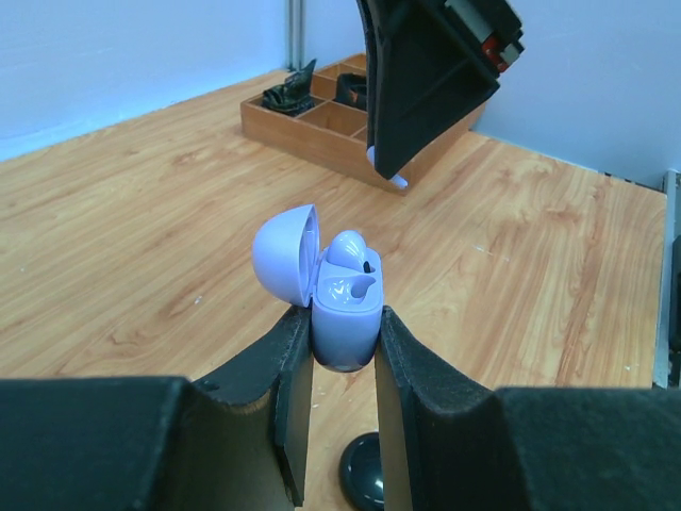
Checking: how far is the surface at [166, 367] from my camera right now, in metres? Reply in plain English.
From the lens, the surface at [166, 367] is about 0.307 metres away.
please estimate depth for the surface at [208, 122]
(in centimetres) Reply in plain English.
The camera sees the surface at [208, 122] at a depth of 62.5 centimetres.
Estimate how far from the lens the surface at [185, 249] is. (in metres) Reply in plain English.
The surface at [185, 249] has a depth from the camera of 0.407 metres.
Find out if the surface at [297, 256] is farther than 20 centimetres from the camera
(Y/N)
N
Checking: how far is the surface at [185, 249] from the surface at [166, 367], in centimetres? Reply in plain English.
The actual distance between the surface at [185, 249] and the surface at [166, 367] is close to 13.7 centimetres.
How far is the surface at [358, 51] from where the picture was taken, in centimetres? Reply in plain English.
The camera sees the surface at [358, 51] at a depth of 82.0 centimetres.
